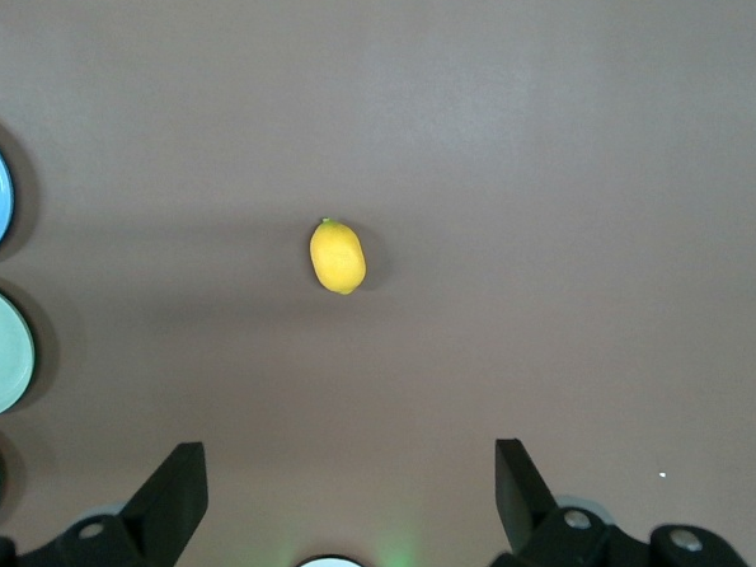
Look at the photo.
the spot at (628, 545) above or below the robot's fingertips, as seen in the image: Below.
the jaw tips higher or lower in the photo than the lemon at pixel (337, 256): Lower.
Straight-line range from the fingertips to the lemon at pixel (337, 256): 41.2 centimeters.
